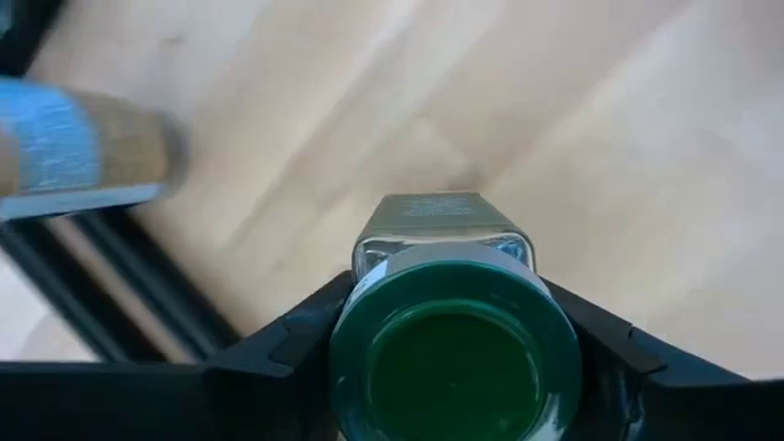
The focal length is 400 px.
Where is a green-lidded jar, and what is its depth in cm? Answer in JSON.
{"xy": [456, 369], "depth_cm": 6.8}
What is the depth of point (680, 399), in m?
0.05
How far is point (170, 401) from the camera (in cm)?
3.7
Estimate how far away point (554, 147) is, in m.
0.18
